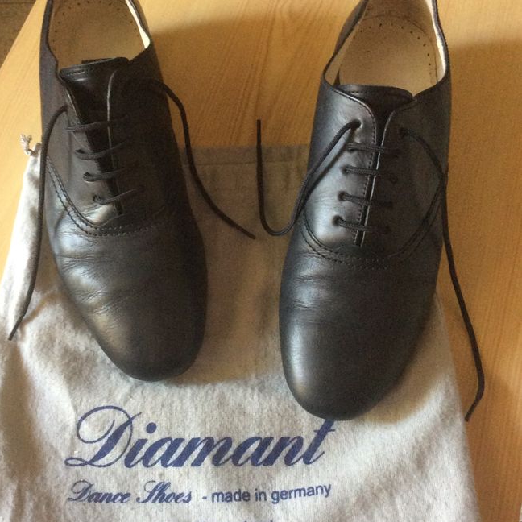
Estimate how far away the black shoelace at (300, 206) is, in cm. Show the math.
Opposite edges: (256, 139), (481, 355)
Real size ≈ 18.7 cm
Size in pixels = sqrt((481 - 256)^2 + (355 - 139)^2) = 312 px
Focal length ≈ 740 px
Distance = focal length * real size / size in pixels = 740 * 18.7 / 312 = 44.4 cm
